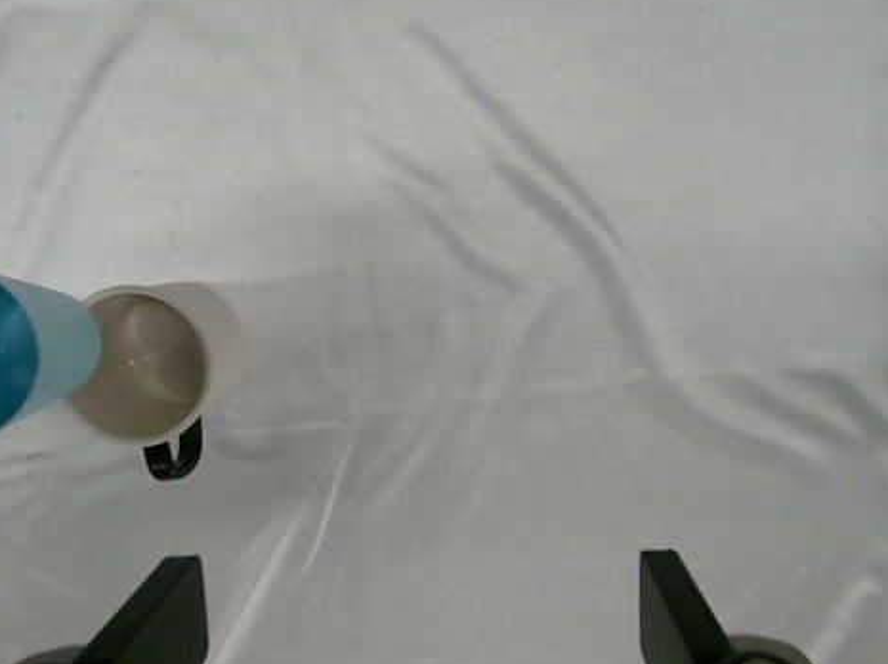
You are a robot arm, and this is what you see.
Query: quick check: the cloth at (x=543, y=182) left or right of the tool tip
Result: right
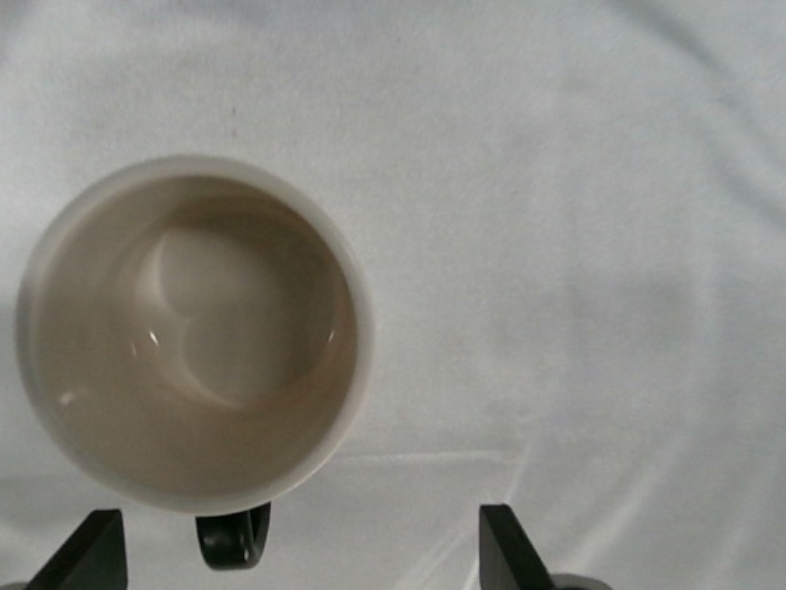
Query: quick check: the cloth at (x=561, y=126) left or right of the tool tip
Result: right
